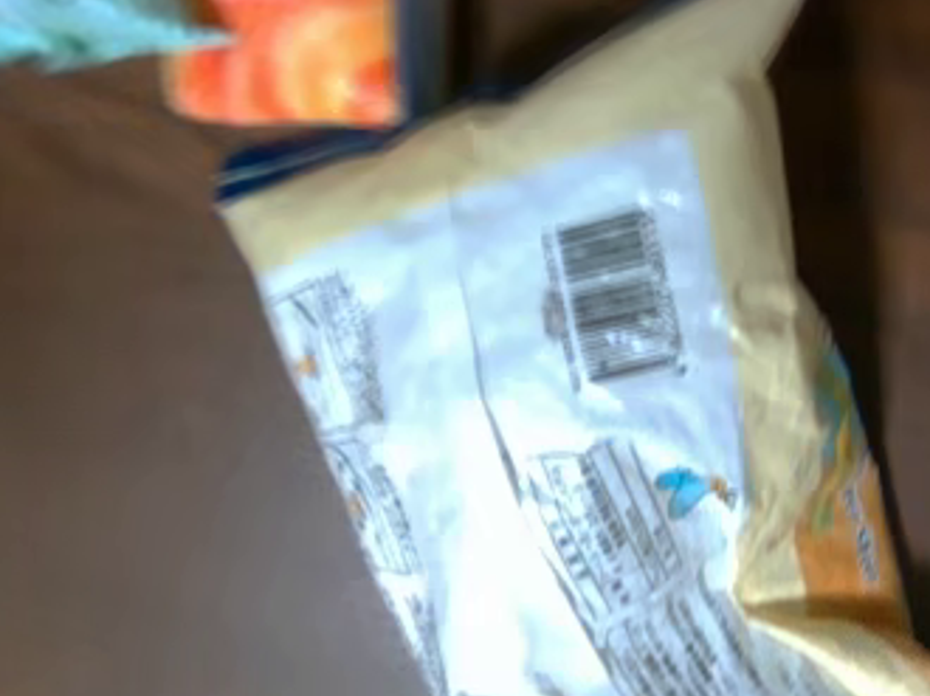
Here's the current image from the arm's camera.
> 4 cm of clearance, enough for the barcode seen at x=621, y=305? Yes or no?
yes
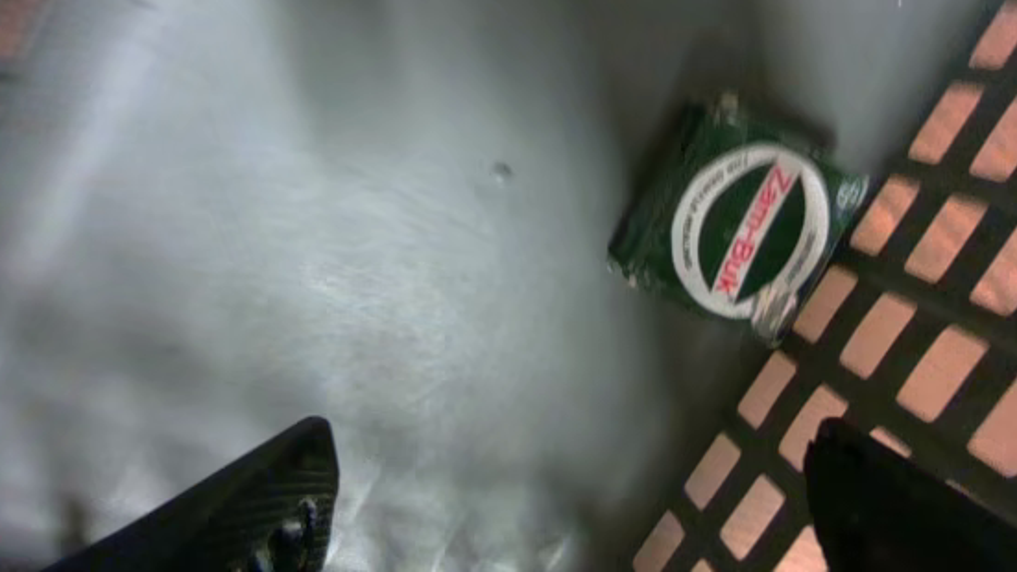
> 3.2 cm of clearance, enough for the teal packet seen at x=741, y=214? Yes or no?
no
